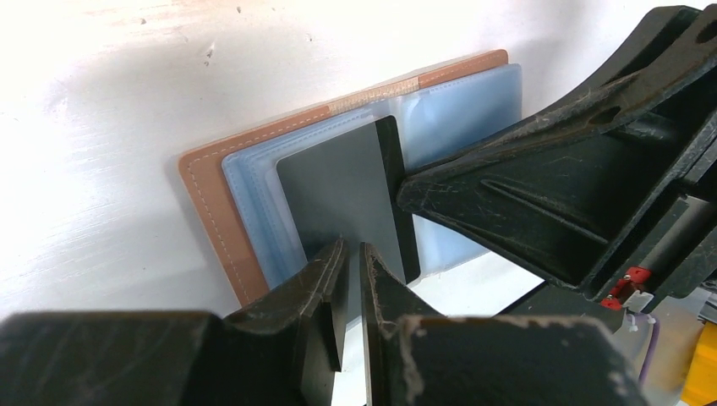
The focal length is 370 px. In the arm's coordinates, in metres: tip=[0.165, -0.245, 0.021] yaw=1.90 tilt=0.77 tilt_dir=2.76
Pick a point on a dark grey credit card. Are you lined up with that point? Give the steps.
Dark grey credit card: pixel (338, 187)
Going straight down, the gripper lands at: (317, 222)
Offset right in the image: about 0.011 m
Offset up in the image: about 0.015 m
Image right, in the arm's axes = (cos(yaw), sin(yaw)) = (cos(1.90), sin(1.90)) = (-0.323, 0.946)
Image up, in the arm's axes = (-sin(yaw), cos(yaw)) = (-0.946, -0.323)
Move = offset right * image right + offset up * image up = 0.011 * (-0.323, 0.946) + 0.015 * (-0.946, -0.323) = (-0.018, 0.006) m
New position = tip + move = (0.165, -0.245) + (-0.018, 0.006) = (0.147, -0.239) m
Distance to move = sqrt((-0.018)^2 + 0.006^2) = 0.019 m
Lined up (within 0.02 m)? 0.019 < 0.02, so yes
